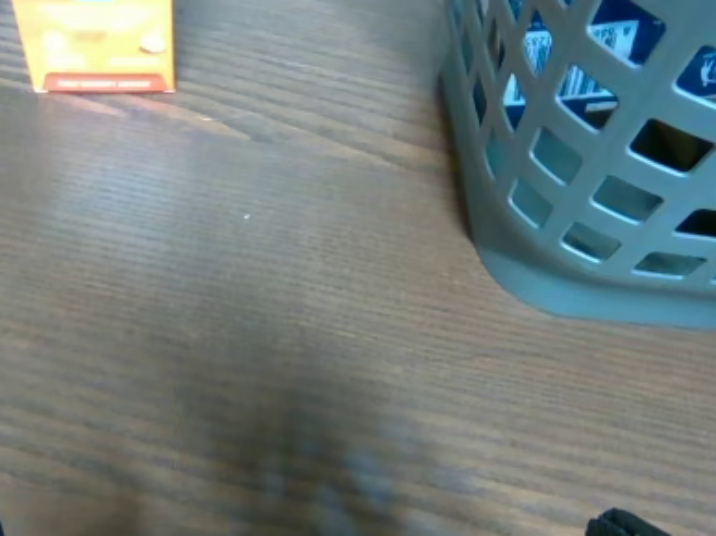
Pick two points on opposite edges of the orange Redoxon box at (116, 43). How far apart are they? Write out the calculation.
Real size ≈ 6.6 cm
Opposite edges: (23, 43), (172, 43)
Apparent size = 172 − 23 = 149 px
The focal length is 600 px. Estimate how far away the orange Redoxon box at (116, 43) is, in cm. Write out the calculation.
Distance from the camera = focal length × real size ÷ apparent size = 600 × 6.6 ÷ 149 = 26.6 cm
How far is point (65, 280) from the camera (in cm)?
23.2
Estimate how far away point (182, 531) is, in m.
0.188
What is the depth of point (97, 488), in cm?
19.1
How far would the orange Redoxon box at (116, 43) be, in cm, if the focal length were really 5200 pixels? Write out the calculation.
Distance from the camera = focal length × real size ÷ apparent size = 5200 × 6.6 ÷ 149 = 230.3 cm
